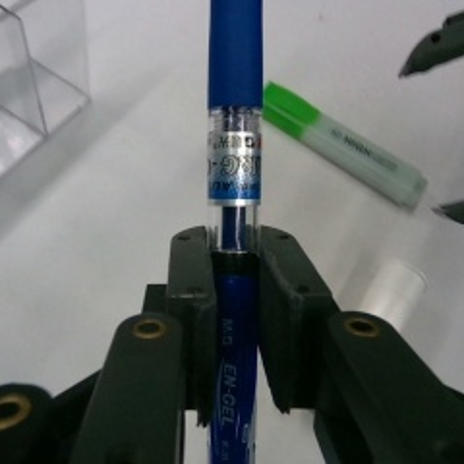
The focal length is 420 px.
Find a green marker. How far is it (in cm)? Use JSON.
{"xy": [358, 157], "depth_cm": 26.0}
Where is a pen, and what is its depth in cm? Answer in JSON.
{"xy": [236, 51], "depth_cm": 8.6}
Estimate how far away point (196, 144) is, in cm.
26.2
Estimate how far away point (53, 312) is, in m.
0.203
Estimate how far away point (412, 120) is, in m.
0.301
